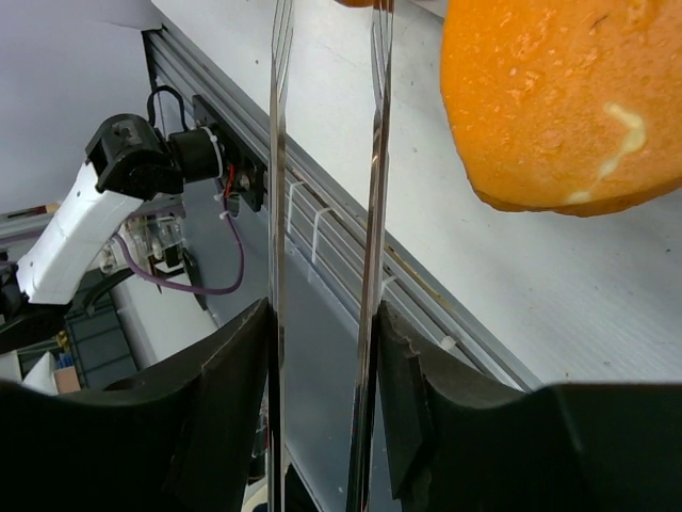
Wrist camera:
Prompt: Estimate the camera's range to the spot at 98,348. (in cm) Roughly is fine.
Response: ~248 centimetres

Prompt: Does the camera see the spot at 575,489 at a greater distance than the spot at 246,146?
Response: no

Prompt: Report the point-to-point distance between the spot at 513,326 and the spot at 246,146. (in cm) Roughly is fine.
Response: ~36 centimetres

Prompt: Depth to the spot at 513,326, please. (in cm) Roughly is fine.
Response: ~24 centimetres

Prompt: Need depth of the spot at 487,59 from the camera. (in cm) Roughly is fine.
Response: ~11 centimetres

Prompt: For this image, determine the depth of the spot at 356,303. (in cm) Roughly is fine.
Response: ~38 centimetres

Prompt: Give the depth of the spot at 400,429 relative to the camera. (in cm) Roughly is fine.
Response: ~9 centimetres

